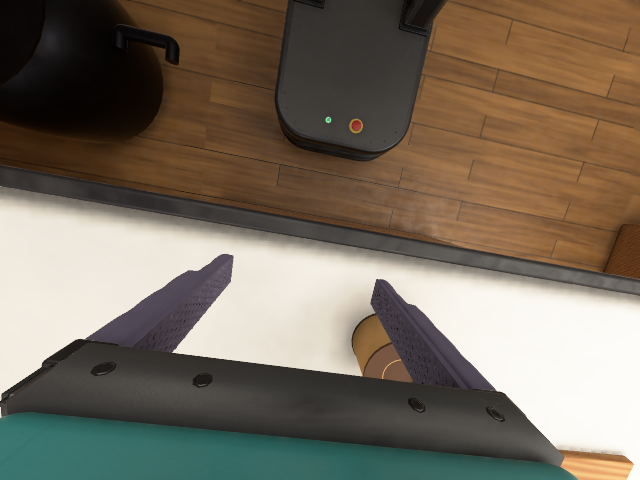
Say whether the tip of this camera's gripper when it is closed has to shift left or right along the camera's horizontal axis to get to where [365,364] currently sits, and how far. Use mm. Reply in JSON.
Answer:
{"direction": "right", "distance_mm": 58}

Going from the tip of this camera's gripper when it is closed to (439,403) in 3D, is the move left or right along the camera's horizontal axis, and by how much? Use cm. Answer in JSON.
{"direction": "right", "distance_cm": 4.8}

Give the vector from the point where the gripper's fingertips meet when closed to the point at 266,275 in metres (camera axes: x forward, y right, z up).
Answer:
(0.061, -0.047, -0.005)

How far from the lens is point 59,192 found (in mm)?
223

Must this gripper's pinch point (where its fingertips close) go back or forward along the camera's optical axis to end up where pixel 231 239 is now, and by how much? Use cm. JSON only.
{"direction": "forward", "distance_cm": 5.5}

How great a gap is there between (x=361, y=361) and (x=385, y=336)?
0.119 feet

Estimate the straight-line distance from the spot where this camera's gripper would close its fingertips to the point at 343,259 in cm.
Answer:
7.9

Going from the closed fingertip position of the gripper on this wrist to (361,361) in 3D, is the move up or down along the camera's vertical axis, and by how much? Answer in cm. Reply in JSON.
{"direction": "down", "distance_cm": 9.0}

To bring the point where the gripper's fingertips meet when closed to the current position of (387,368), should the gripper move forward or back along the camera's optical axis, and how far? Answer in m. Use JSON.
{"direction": "forward", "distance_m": 0.027}

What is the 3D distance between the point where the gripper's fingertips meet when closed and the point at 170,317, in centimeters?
11.2

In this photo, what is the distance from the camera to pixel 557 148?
1163 millimetres

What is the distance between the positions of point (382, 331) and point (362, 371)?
0.04m

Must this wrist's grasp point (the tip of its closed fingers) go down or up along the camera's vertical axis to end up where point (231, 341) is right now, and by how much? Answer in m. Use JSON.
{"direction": "down", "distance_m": 0.084}

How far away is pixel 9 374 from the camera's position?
265mm

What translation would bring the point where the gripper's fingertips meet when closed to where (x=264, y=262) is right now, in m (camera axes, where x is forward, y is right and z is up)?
(0.058, -0.048, 0.010)

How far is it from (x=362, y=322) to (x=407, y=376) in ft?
0.23

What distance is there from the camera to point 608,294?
313 mm

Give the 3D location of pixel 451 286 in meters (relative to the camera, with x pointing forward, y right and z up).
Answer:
(0.285, 0.157, -0.056)

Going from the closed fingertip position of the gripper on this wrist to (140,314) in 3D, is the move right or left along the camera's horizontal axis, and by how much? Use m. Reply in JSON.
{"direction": "left", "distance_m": 0.062}

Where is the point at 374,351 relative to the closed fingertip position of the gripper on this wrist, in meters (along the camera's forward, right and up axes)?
(0.025, 0.066, -0.073)
